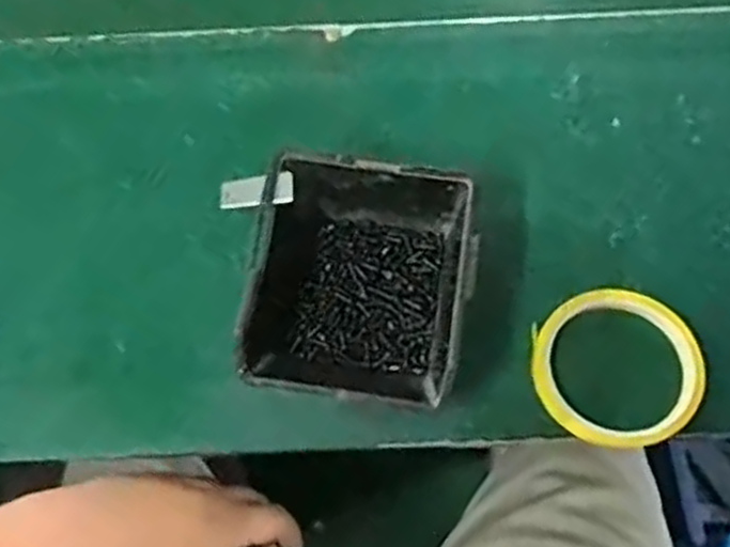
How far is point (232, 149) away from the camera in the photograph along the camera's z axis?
1.693 ft

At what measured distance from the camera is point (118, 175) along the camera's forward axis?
0.524 metres

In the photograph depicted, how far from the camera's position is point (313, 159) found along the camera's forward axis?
0.446 metres

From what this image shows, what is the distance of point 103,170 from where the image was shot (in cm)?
52.5

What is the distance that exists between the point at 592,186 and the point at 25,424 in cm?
38.0

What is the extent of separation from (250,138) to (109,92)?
10.8 centimetres

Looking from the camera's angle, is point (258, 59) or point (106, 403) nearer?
point (106, 403)

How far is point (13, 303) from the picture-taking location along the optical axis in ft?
1.627

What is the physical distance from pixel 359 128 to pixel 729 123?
0.796 feet

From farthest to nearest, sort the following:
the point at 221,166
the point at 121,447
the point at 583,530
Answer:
the point at 583,530 > the point at 221,166 > the point at 121,447

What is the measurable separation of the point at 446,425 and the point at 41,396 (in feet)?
0.801

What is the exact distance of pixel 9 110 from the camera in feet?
1.764

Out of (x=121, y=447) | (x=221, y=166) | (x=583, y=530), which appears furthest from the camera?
(x=583, y=530)

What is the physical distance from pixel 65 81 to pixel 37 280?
0.470 ft

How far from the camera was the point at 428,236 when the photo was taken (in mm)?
487

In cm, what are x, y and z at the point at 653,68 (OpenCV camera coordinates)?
(19.3, -13.7, 53.3)

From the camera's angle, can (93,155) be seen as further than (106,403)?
Yes

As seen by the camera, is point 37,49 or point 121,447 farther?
point 37,49

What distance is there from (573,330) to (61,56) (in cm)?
39.1

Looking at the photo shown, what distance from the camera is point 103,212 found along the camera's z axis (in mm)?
516

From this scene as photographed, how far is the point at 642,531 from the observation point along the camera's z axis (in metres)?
0.634

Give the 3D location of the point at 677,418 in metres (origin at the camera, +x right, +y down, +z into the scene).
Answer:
(0.177, 0.082, 0.452)

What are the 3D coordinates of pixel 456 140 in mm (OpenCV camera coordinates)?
(59, -86, 512)
